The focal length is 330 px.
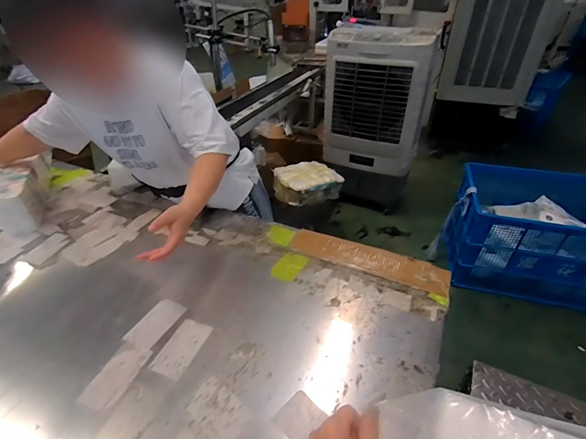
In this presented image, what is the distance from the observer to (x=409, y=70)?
1679 mm

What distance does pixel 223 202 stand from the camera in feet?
3.48

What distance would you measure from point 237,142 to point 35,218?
24.99 inches

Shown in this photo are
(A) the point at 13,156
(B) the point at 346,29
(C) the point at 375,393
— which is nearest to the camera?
(C) the point at 375,393

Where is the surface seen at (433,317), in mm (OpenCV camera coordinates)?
(308, 215, 721)

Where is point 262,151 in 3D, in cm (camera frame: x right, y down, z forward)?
(-21.2, -46.6, 225.7)

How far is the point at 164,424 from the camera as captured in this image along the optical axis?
0.57 m

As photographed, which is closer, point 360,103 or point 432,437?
point 432,437

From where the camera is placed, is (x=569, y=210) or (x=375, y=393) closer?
(x=375, y=393)

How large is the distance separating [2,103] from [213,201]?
4.271 ft

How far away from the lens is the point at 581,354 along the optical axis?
1.34 meters

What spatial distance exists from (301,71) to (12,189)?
1985 millimetres

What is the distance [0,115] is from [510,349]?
8.144ft

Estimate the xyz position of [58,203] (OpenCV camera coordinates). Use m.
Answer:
(-0.775, -0.054, 1.084)

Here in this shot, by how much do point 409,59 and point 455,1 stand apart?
3.124ft

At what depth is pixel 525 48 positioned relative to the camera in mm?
2143

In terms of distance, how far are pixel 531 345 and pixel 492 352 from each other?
176 mm

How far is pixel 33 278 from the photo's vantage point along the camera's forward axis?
81.8 cm

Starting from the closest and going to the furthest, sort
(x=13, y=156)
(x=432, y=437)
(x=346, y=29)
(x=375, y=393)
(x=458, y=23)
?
1. (x=432, y=437)
2. (x=375, y=393)
3. (x=13, y=156)
4. (x=346, y=29)
5. (x=458, y=23)

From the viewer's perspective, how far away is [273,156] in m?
2.31

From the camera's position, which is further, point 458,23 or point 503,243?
point 458,23

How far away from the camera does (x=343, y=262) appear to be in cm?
87.6

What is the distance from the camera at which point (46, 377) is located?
2.043 feet
